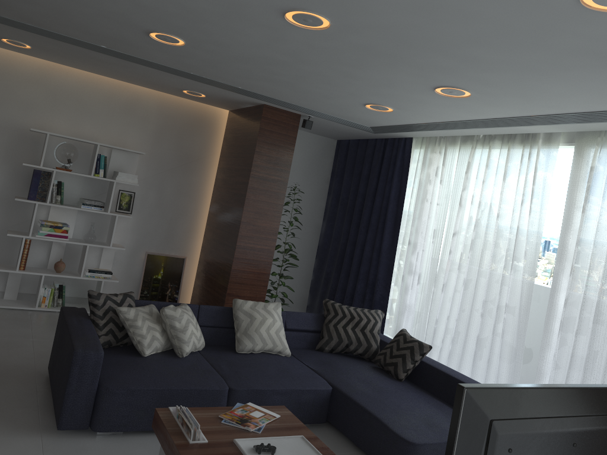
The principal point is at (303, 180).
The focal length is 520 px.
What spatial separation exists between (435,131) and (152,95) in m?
3.24

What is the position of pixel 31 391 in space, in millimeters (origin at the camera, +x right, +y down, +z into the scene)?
(-1827, 1416, 3520)

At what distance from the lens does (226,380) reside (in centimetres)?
359

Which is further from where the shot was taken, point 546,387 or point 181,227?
point 181,227

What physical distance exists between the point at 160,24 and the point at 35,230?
3.29 meters

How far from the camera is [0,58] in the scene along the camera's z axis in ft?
17.6

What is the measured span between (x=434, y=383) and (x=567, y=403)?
3306 millimetres

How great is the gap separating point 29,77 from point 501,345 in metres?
5.27

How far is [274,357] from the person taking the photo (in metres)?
4.22

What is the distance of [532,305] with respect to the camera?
4404mm

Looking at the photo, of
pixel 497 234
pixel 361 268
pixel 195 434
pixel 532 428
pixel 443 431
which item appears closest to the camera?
pixel 532 428

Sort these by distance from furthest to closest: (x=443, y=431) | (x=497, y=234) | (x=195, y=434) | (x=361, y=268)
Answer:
(x=361, y=268), (x=497, y=234), (x=443, y=431), (x=195, y=434)

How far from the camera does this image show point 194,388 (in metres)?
3.33

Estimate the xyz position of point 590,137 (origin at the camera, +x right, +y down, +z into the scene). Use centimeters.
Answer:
(224, -34, 407)

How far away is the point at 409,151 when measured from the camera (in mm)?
5883

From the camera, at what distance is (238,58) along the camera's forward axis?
390 cm

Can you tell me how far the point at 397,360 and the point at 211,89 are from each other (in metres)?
3.10

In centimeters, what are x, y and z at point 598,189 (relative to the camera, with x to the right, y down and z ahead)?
(222, 7, 395)

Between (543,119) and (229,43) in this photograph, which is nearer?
(229,43)

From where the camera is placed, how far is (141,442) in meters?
3.12

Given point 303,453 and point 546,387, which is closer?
point 546,387

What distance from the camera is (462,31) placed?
2564mm

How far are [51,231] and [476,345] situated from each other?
4.31 m
